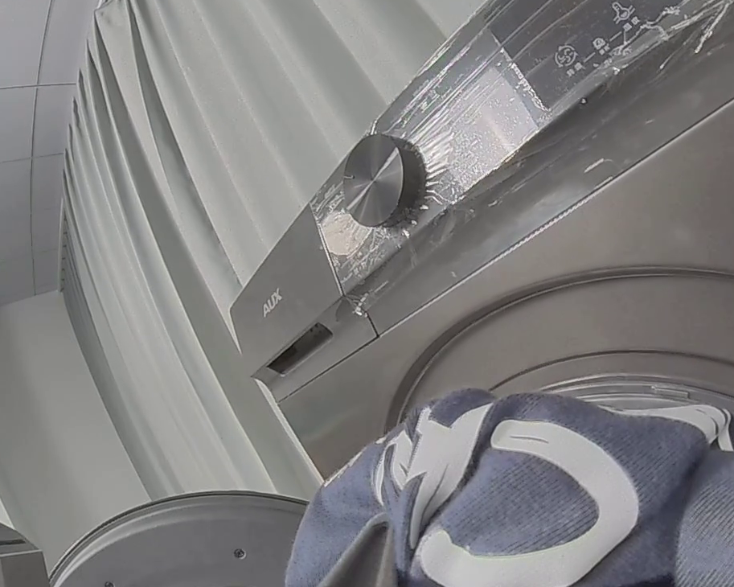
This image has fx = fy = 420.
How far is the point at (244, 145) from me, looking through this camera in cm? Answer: Estimated at 114.2 cm.
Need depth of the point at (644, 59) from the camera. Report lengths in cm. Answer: It's about 14.9 cm away.
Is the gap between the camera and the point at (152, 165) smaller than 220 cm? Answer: yes
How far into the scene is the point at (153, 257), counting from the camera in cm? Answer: Estimated at 157.5 cm.
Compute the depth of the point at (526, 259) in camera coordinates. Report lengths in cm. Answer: Looks like 22.6 cm.
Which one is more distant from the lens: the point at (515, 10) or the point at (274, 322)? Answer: The point at (274, 322) is further away.
